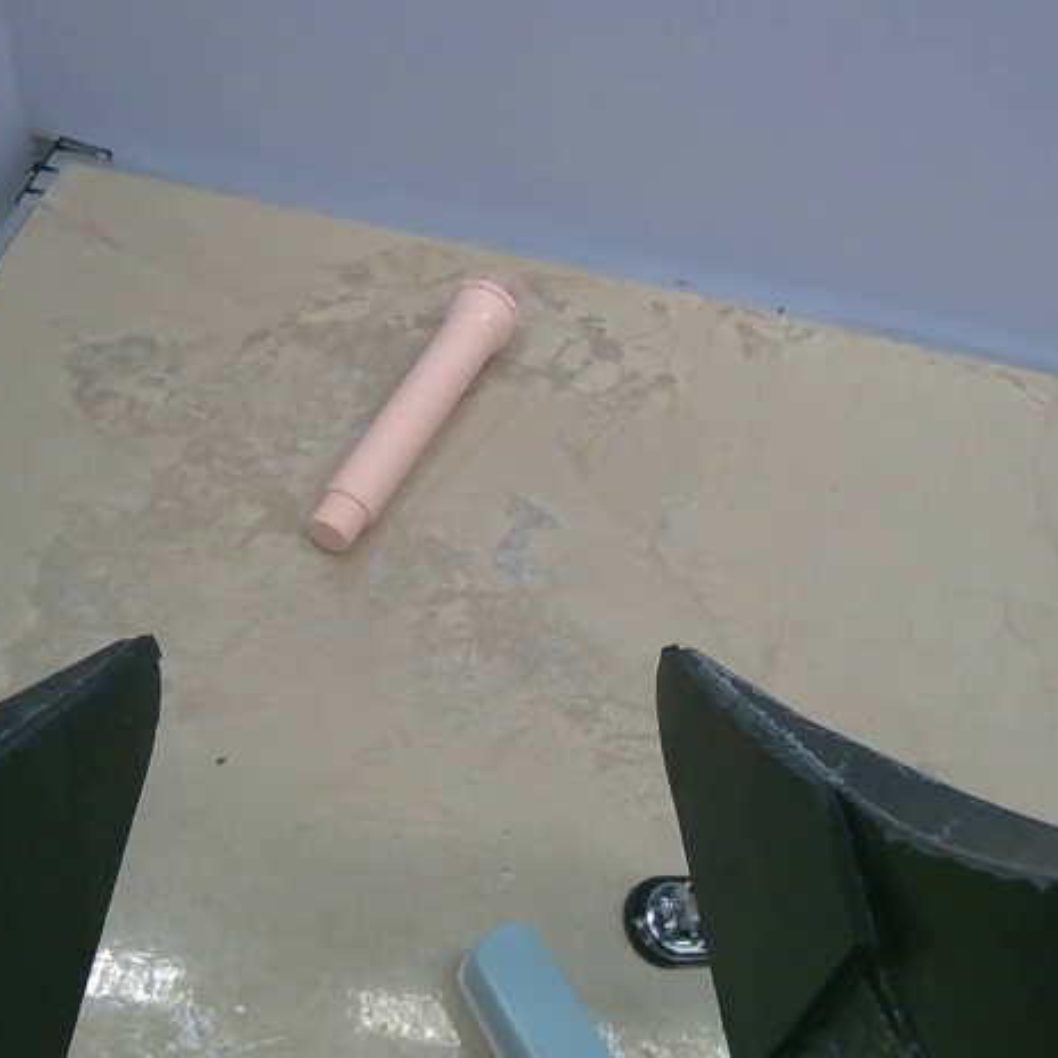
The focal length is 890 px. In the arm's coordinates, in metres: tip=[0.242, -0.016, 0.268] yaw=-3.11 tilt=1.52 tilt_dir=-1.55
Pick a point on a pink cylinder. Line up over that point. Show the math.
Pink cylinder: at (479, 322)
Going straight down, the gripper lands at: (321, 990)
Offset right in the image ≈ 0.064 m
Offset up in the image ≈ 0.365 m
Image right, in the arm's axes = (cos(yaw), sin(yaw)) = (cos(-3.11), sin(-3.11)) = (-1.000, -0.032)
Image up, in the arm's axes = (-sin(yaw), cos(yaw)) = (0.032, -1.000)
Move = offset right × image right + offset up × image up = 0.064 × (-1.000, -0.032) + 0.365 × (0.032, -1.000) = (-0.052, -0.367) m
New position = tip + move = (0.242, -0.016) + (-0.052, -0.367) = (0.190, -0.383) m
Distance to move = √((-0.052)² + (-0.367)²) = 0.371 m
Lined up before moving (within 0.02 m)? 0.371 ≥ 0.02, so no
